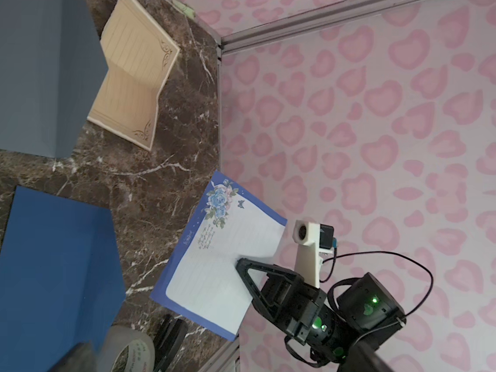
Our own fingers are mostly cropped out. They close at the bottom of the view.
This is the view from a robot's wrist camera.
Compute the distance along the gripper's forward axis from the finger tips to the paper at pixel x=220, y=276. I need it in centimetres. Around 21.7 cm
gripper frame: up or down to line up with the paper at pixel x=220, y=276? Down
